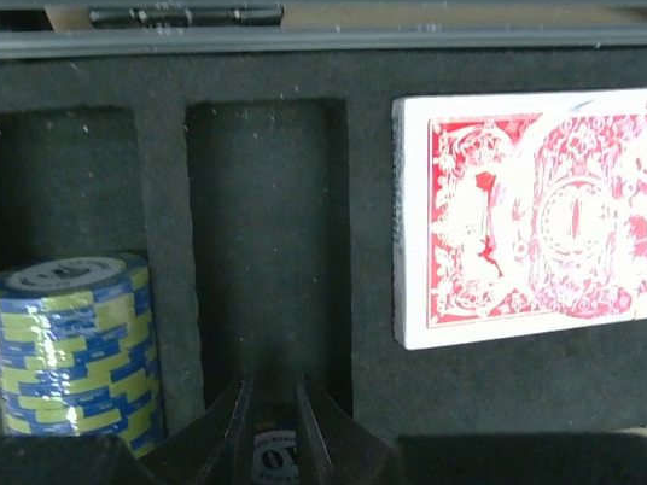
[request] Give an estimate of the distance between the surface at (545, 150) and the red card deck at (552, 215).
[reply] I'd say 0.7 inches.
[request] Give an estimate of the distance between the surface at (575, 282) and the surface at (158, 120).
[reply] I'd say 4.6 inches.
[request] Give an estimate of the distance between the surface at (590, 208) and the surface at (169, 89).
[reply] I'd say 4.4 inches.
[request] Give an estimate of the distance between the surface at (625, 92) and the surface at (484, 117).
[reply] I'd say 1.5 inches.
[request] How much distance separates the camera from the surface at (575, 282)?
[reply] It's roughly 5.8 inches from the lens.
